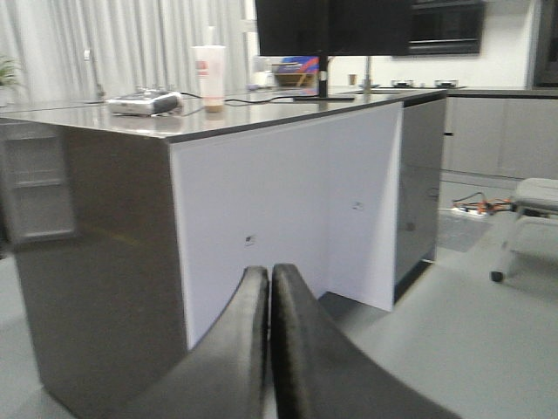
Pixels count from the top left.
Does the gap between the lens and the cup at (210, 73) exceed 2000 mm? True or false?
false
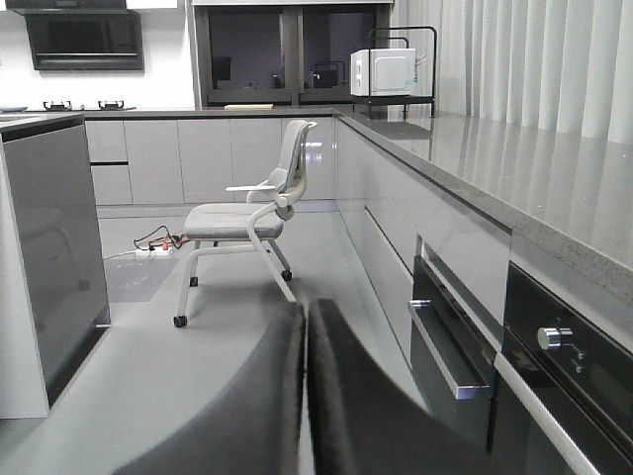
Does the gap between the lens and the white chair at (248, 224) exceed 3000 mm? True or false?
false
